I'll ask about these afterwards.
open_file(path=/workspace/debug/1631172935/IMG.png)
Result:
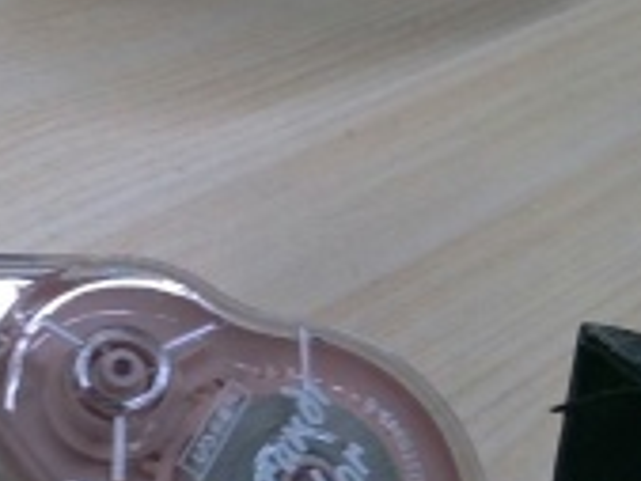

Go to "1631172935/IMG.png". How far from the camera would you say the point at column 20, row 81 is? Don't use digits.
fourteen centimetres
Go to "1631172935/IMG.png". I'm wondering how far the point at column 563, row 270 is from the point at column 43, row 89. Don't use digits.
ten centimetres
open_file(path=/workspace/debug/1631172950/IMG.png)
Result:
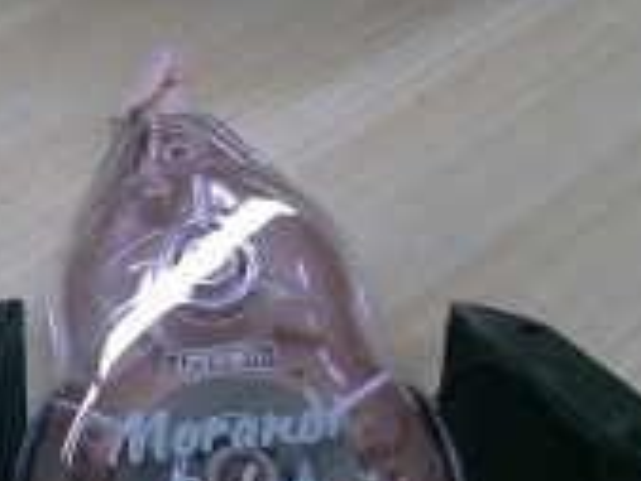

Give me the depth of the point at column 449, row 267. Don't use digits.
thirteen centimetres
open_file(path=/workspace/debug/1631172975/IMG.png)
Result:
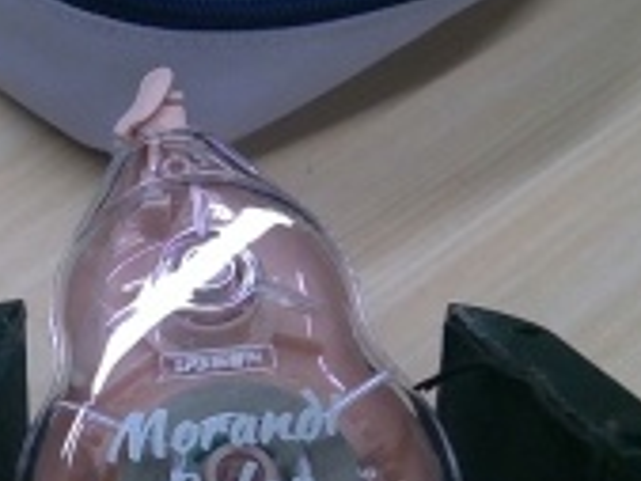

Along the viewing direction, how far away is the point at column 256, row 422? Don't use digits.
eight centimetres
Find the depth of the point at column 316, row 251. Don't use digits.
nine centimetres
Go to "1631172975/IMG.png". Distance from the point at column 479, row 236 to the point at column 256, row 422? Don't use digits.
thirteen centimetres
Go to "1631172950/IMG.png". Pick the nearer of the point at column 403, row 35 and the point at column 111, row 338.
the point at column 111, row 338
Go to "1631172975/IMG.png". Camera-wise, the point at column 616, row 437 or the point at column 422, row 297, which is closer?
the point at column 616, row 437
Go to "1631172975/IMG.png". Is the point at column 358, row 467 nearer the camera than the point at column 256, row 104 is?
yes
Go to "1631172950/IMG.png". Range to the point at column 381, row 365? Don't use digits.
nine centimetres
